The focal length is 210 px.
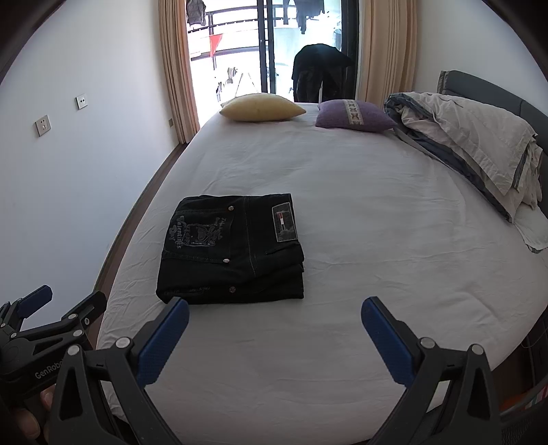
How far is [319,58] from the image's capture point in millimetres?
1395

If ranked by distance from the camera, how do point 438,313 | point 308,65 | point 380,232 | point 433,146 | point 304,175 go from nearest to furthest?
1. point 438,313
2. point 380,232
3. point 304,175
4. point 433,146
5. point 308,65

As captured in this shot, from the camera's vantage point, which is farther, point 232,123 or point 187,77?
point 187,77

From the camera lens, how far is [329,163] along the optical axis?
0.62m

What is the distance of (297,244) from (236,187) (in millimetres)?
258

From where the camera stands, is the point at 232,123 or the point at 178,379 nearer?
the point at 178,379

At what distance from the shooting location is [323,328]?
27.6 centimetres

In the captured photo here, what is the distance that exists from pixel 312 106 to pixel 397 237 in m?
1.20

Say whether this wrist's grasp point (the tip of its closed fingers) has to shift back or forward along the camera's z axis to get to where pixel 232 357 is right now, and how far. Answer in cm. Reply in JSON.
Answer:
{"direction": "forward", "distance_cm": 11.7}

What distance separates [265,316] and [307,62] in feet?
6.86

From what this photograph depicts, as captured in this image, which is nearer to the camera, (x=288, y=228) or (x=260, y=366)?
(x=260, y=366)

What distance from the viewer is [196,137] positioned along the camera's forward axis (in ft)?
2.65

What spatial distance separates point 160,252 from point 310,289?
286 millimetres

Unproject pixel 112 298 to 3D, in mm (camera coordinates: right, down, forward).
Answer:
(-296, 113, 291)

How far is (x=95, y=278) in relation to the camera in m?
0.98

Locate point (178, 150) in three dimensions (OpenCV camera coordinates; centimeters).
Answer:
(-105.7, -96.9, 204.6)

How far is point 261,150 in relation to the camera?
0.69 m

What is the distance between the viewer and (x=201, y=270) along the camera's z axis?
313 millimetres

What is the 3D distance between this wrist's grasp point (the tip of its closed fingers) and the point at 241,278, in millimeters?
186

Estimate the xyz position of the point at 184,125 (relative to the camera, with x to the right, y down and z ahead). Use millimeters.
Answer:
(-1004, -1259, 1992)

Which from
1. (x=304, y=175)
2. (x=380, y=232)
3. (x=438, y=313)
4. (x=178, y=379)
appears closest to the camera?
(x=178, y=379)

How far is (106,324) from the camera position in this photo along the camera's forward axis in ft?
0.84

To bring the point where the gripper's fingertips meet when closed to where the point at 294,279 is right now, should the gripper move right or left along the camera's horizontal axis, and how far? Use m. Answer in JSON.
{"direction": "right", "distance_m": 0.031}

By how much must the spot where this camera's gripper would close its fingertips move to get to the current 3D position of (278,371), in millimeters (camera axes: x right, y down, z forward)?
(6, 138, 104)

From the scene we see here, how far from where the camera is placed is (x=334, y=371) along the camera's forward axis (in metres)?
0.23

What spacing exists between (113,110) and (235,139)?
1.08 m

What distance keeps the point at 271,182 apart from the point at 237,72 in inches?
103.12
